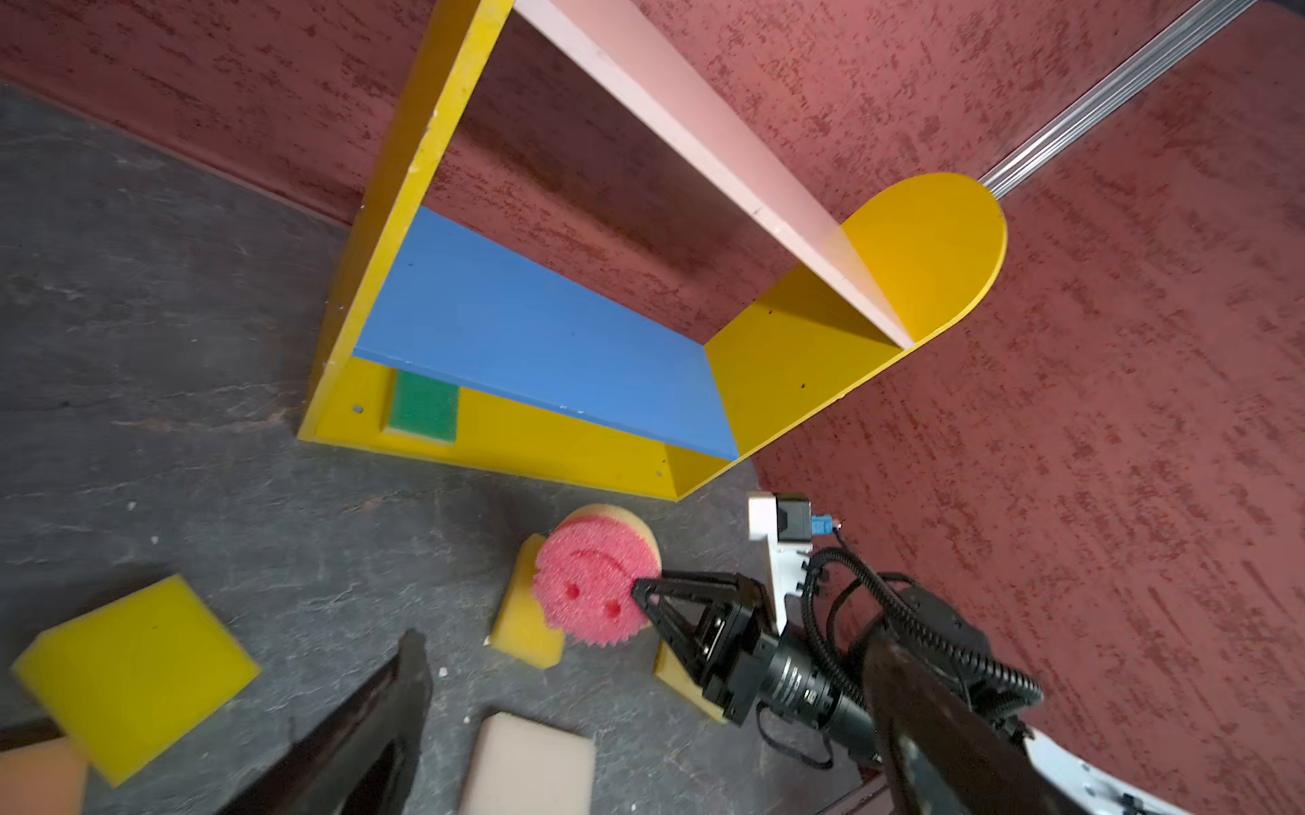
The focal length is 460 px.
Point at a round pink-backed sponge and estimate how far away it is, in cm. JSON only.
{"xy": [600, 550], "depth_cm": 35.3}
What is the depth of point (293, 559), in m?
0.382
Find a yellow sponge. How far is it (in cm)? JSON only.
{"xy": [133, 672], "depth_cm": 26.8}
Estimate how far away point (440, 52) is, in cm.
26.5
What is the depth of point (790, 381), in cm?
62.6
